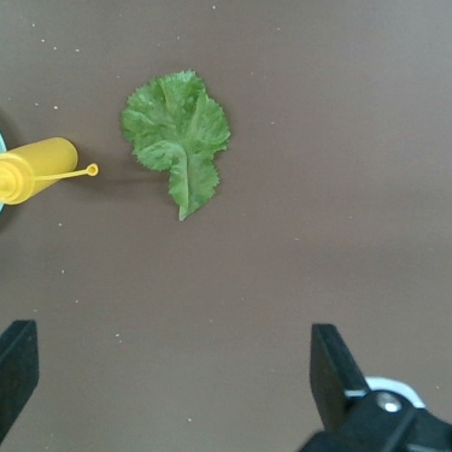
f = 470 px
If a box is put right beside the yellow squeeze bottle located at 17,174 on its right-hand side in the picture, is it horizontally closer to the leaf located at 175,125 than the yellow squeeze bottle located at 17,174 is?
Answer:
yes
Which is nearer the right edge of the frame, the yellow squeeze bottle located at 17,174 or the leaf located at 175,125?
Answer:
the leaf
